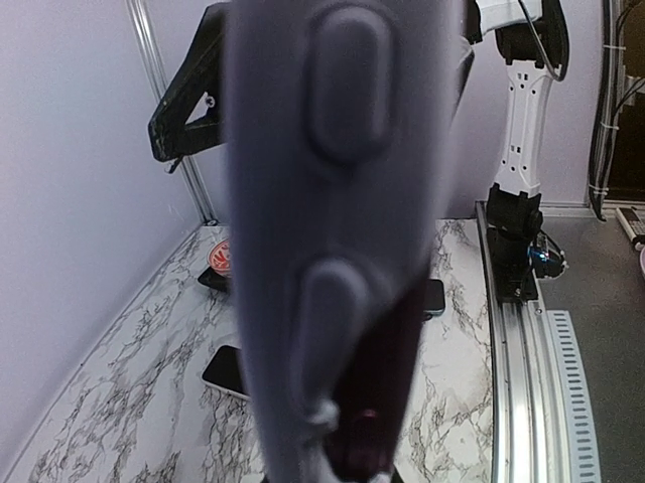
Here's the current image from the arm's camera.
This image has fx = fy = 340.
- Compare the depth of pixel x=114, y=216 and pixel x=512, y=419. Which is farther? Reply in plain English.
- Pixel x=114, y=216, by depth.
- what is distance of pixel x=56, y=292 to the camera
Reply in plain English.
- Around 51.2 centimetres.
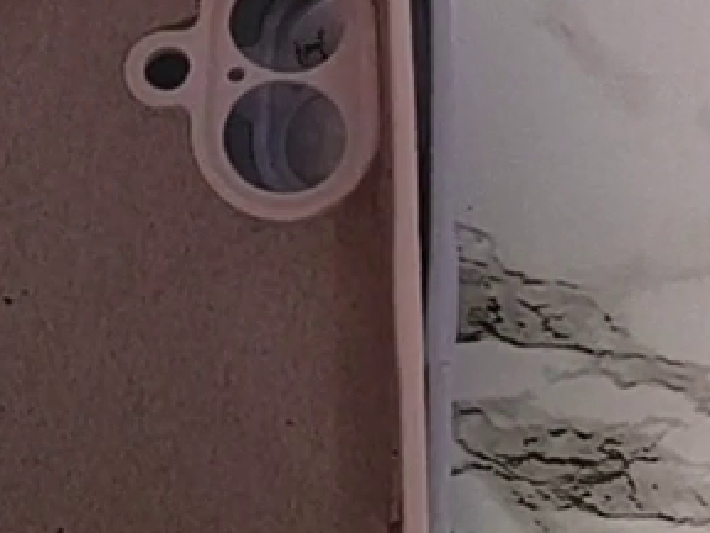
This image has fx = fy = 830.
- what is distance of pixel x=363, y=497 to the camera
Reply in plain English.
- Around 10.1 centimetres.
